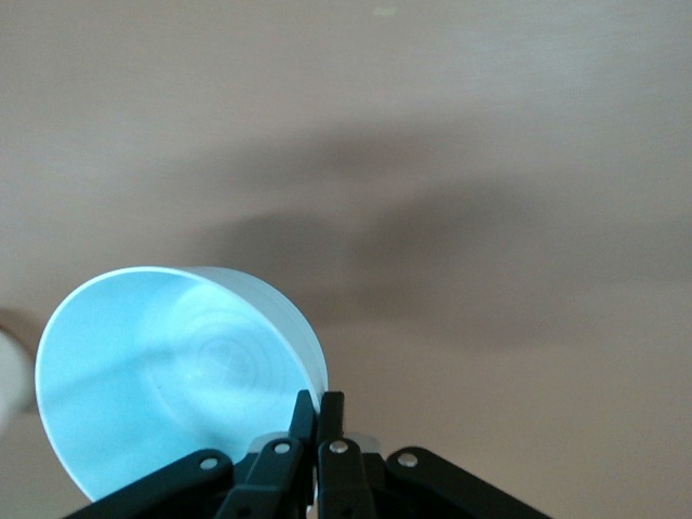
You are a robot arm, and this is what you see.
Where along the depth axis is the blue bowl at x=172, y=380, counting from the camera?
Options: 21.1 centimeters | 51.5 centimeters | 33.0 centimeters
21.1 centimeters
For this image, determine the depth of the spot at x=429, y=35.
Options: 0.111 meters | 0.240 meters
0.240 meters
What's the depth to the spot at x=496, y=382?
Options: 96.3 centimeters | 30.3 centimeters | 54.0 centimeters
30.3 centimeters
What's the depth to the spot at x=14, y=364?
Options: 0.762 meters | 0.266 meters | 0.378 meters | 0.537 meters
0.378 meters
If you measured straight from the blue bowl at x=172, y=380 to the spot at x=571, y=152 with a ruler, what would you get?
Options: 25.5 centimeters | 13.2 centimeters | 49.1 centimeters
25.5 centimeters
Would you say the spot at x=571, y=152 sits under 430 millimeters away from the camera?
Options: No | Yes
Yes
